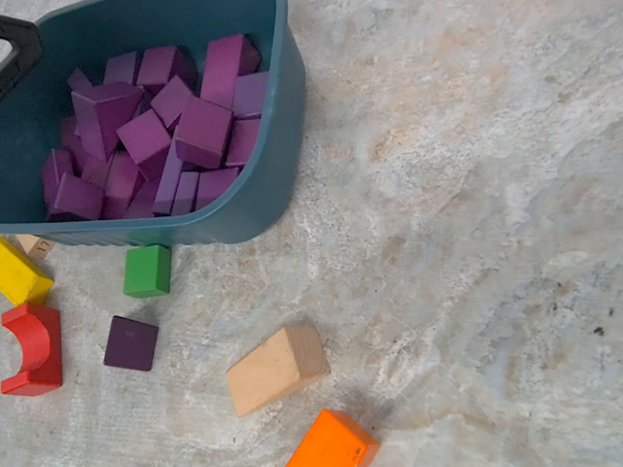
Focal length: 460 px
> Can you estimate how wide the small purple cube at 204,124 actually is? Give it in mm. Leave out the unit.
33
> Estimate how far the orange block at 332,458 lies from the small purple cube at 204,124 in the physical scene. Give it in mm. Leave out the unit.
206
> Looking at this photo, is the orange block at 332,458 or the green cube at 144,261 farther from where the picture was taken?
green cube
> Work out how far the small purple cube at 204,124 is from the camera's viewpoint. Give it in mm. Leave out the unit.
298
